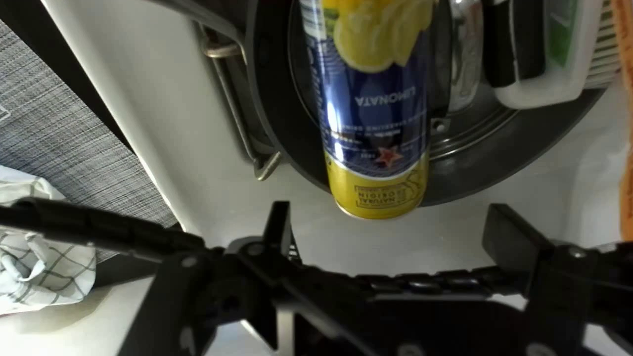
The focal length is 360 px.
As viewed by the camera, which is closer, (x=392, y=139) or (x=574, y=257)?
(x=574, y=257)

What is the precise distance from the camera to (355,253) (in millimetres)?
322

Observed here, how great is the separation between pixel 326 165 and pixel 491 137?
0.384 feet

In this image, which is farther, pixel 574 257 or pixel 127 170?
pixel 127 170

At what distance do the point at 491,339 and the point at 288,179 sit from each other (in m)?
0.234

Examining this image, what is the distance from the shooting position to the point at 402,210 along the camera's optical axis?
0.646 ft

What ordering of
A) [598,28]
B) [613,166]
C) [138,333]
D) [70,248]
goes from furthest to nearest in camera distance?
[70,248] → [613,166] → [598,28] → [138,333]

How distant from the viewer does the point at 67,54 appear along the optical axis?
37.1 centimetres

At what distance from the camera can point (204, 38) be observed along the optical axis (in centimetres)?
22.1

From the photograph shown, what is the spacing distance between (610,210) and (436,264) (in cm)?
15.3

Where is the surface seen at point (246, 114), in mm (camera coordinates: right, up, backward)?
(-54, 48, -273)

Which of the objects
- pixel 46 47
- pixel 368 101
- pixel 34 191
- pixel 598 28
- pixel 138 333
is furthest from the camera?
pixel 34 191

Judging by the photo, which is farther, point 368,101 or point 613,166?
point 613,166

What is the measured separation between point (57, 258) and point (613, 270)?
0.624 meters

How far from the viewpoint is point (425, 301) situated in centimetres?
9.5

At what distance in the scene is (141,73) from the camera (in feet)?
0.764

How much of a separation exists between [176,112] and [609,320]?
0.254 meters

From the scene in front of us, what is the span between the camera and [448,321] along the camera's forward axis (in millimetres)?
88

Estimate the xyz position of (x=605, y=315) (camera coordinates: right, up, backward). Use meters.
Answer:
(0.089, -0.042, -0.113)

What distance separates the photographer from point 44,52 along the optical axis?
368 millimetres

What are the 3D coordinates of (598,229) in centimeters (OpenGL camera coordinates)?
(24.6, -4.5, -32.0)

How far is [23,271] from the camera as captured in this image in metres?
0.483

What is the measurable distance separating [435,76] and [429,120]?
2.2 centimetres
